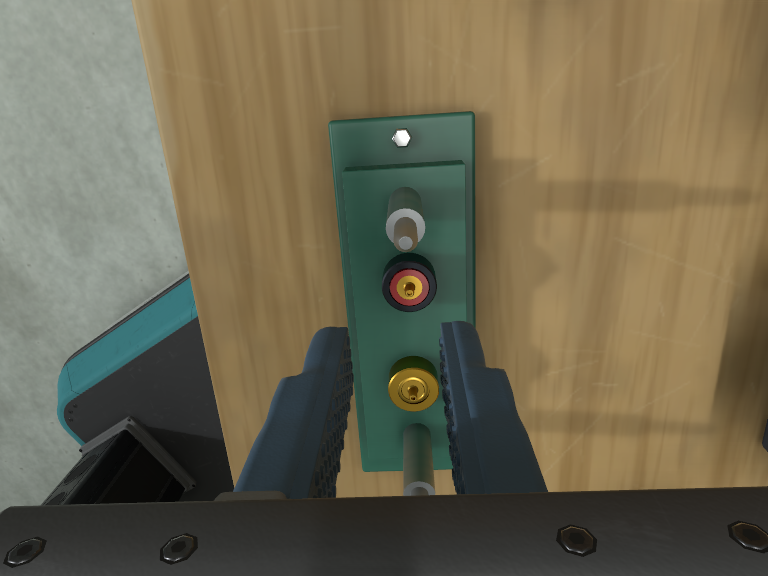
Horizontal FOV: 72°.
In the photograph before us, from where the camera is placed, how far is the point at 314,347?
14.7 centimetres

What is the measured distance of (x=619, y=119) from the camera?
0.746 ft

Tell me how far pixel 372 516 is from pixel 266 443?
0.043 metres

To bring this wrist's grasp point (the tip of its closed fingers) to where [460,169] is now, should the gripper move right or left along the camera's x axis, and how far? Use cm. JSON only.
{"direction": "right", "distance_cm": 2.8}

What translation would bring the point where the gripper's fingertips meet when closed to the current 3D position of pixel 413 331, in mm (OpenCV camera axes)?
(10, 1, 85)

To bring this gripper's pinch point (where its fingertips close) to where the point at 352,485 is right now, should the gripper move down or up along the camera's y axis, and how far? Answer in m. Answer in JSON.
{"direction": "down", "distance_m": 0.095}

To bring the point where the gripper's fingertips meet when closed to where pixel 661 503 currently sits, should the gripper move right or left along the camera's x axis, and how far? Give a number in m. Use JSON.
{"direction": "right", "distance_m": 0.033}

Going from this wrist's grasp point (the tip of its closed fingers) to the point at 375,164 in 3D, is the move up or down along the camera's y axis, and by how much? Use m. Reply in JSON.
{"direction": "up", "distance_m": 0.075}

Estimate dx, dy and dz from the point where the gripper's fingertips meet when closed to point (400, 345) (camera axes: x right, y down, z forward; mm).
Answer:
(4, 7, 88)

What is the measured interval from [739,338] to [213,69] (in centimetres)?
28.1

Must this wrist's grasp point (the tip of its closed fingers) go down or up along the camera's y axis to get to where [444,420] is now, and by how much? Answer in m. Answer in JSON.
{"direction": "down", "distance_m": 0.047}

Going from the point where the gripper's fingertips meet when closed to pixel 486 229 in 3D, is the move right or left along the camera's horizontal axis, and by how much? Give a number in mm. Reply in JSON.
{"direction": "right", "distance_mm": 45}

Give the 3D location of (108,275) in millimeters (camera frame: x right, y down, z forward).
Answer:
(-594, -27, 1130)

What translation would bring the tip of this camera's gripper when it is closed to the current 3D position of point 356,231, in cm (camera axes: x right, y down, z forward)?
(-1.6, -4.5, 6.8)

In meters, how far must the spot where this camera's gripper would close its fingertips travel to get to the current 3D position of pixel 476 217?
0.106

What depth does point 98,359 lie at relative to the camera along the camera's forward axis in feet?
3.046

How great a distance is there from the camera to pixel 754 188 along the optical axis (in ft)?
0.774

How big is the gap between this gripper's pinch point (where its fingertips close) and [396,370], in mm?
85

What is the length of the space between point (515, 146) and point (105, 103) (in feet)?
3.317

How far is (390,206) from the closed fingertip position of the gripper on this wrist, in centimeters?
6.4
